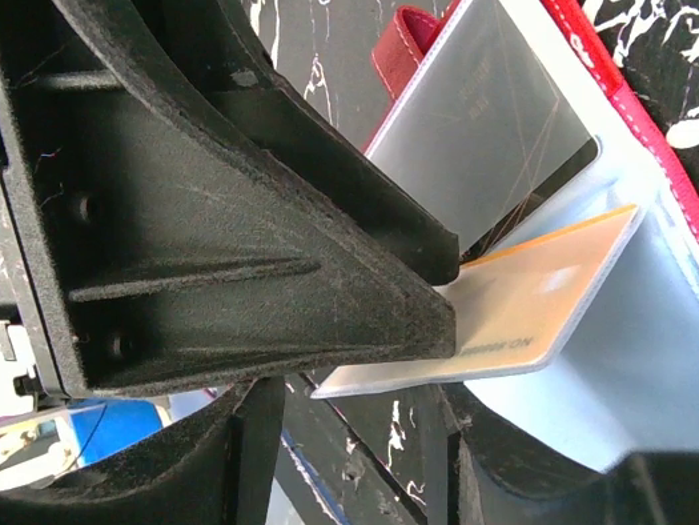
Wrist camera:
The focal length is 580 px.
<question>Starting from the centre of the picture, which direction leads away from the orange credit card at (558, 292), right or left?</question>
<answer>Left.</answer>
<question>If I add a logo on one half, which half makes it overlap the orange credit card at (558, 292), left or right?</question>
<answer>Right.</answer>
